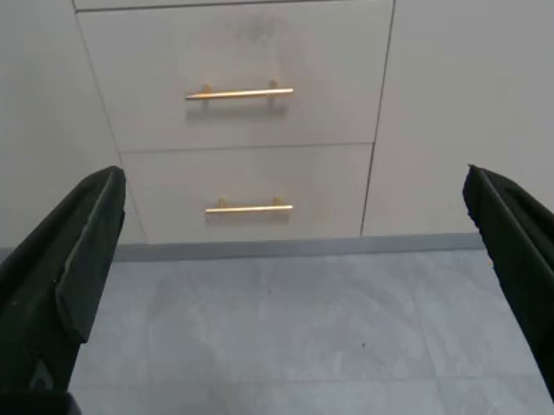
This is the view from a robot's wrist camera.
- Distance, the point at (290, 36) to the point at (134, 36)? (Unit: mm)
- roughly 195 millimetres
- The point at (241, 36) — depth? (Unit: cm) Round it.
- roughly 56 centimetres
